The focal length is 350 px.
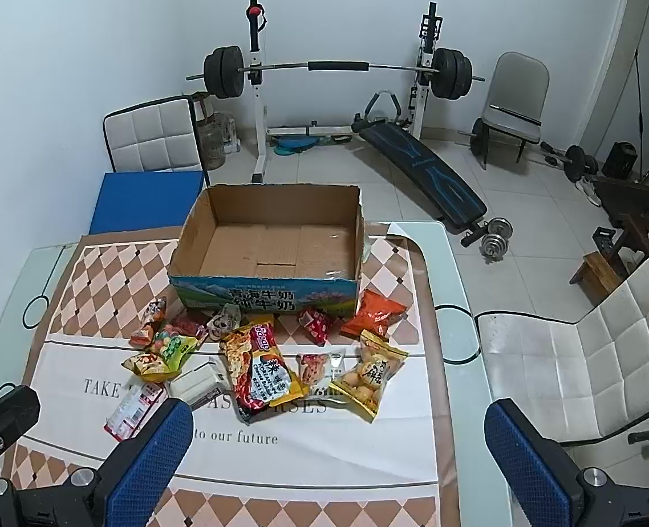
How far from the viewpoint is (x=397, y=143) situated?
2025 mm

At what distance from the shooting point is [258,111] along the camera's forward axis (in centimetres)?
202.4

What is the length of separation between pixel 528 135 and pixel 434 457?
6.964ft

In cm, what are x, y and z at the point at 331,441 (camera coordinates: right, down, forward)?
(0.9, 27.2, 49.0)

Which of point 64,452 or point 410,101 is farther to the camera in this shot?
point 410,101

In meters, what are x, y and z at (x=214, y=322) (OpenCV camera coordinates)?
(-0.198, 0.103, 0.606)

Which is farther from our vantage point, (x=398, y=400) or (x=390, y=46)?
(x=390, y=46)

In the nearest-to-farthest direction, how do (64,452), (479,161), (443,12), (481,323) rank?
1. (64,452)
2. (481,323)
3. (443,12)
4. (479,161)

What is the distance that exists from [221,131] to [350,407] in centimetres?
217.8

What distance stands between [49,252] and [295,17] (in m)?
1.808

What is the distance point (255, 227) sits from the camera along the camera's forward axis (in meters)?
0.785

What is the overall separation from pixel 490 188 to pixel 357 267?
1.883 metres

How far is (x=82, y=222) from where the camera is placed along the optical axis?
3.491 ft

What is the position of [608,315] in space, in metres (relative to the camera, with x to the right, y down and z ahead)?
(0.842, 0.131, 0.789)

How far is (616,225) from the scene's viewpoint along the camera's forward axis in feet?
6.288

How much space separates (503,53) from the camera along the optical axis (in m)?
1.835

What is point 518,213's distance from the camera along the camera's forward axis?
1947mm

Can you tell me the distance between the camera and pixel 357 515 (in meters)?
0.413

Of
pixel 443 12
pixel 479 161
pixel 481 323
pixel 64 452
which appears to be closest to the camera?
pixel 64 452

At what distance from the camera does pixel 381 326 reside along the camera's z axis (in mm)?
590

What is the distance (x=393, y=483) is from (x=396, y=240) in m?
0.495

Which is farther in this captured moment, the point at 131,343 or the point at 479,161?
the point at 479,161

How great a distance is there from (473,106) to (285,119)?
135.4 cm
